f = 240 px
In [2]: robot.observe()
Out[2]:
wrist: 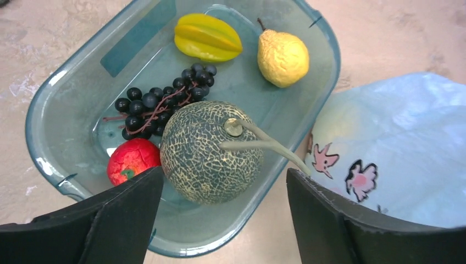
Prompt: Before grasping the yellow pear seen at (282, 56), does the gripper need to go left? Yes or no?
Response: no

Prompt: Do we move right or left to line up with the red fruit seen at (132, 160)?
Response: left

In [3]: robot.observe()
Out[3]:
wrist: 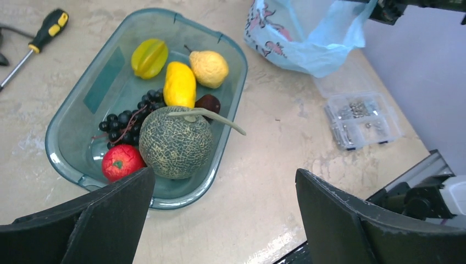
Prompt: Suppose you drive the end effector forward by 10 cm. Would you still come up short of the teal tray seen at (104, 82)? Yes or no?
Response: yes

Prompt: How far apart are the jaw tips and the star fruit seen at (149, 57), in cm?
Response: approx. 38.7 cm

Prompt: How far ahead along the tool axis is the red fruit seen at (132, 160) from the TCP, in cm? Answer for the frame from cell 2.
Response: approx. 6.8 cm

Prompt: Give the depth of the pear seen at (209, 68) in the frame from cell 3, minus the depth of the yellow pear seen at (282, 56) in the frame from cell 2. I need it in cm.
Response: 14.5 cm

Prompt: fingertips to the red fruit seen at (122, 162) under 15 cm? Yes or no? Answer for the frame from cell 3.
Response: no

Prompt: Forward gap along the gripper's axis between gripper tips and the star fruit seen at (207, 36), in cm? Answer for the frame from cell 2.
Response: approx. 22.7 cm

